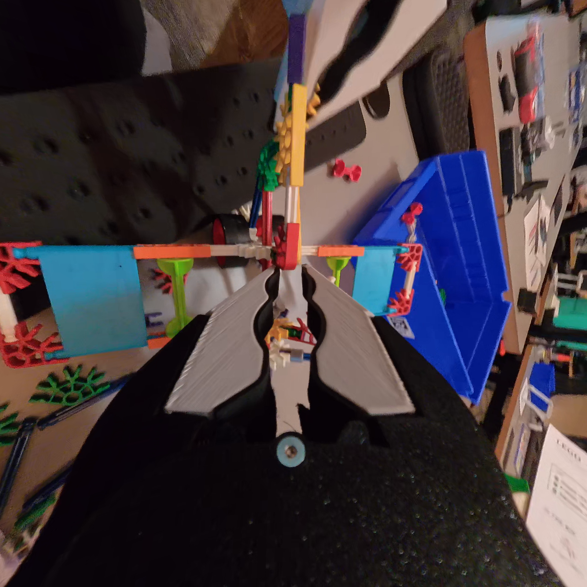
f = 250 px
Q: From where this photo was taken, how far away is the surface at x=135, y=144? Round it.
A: It's 0.16 m away.
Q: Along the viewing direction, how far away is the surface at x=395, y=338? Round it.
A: The surface at x=395, y=338 sits about 0.09 m away.
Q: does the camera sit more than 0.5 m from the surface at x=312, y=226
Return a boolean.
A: false
